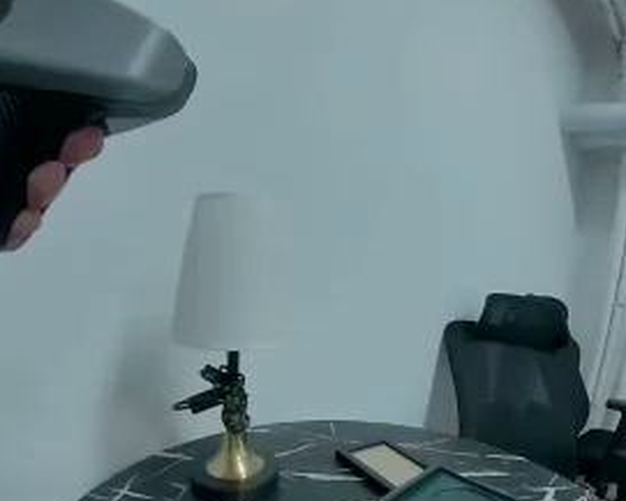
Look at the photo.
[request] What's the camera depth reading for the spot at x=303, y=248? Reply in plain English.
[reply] Maybe 79.7 centimetres.
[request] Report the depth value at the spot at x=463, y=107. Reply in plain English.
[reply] The depth is 109.1 centimetres.
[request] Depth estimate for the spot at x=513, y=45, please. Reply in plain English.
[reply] Maybe 125.5 centimetres.
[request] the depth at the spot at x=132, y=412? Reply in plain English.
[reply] Roughly 57.1 centimetres from the viewpoint.
